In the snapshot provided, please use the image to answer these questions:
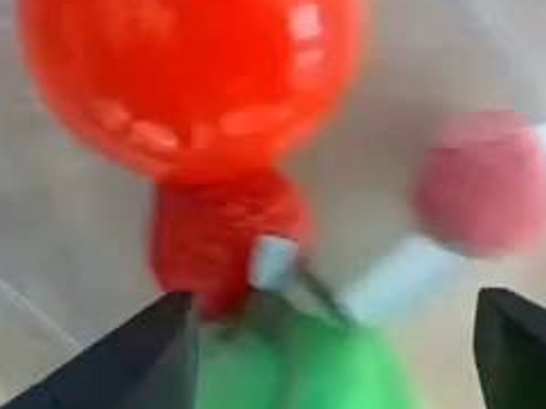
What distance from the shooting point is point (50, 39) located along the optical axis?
105 mm

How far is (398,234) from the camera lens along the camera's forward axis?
0.168m

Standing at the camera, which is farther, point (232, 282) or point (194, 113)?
point (232, 282)

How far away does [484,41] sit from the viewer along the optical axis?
0.504 feet

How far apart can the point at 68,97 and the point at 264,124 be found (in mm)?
29

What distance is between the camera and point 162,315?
9.4 centimetres

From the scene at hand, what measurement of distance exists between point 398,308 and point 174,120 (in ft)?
0.299

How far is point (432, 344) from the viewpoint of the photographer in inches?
7.19

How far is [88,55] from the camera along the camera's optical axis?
4.07 inches

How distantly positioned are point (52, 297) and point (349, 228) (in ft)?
0.221

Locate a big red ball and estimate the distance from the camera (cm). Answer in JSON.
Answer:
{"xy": [189, 5], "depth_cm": 10.1}

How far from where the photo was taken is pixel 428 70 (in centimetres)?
15.4

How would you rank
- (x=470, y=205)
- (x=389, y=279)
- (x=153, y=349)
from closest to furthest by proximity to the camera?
(x=153, y=349)
(x=470, y=205)
(x=389, y=279)

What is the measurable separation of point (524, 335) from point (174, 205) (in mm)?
65

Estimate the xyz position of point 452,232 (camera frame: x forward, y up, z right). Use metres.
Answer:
(0.154, -0.006, 0.038)

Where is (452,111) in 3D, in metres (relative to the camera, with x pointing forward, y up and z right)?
(0.159, 0.020, 0.039)

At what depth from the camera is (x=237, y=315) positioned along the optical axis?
0.133 metres

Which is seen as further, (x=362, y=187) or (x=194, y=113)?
(x=362, y=187)
